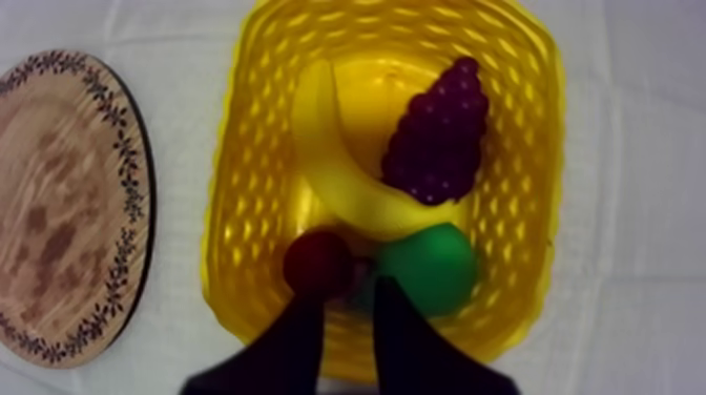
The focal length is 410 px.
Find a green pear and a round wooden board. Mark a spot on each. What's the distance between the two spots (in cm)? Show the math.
Green pear: pixel (431, 272), depth ~ 24.4 cm
Round wooden board: pixel (64, 210), depth ~ 30.2 cm
Difference in the image plane ~ 31.8 cm
Depth difference = 30.2 - 24.4 = 5.8 cm
Straight-line distance = sqrt(difference in the image plane**2 + depth difference**2) = sqrt(31.8**2 + 5.8**2) = 32.3 cm
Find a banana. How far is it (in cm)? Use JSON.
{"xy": [324, 147], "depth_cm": 28.1}
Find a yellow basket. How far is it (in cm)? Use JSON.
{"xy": [243, 210], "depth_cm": 23.3}
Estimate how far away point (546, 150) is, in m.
0.215
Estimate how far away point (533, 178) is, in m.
0.229
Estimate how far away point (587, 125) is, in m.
0.308
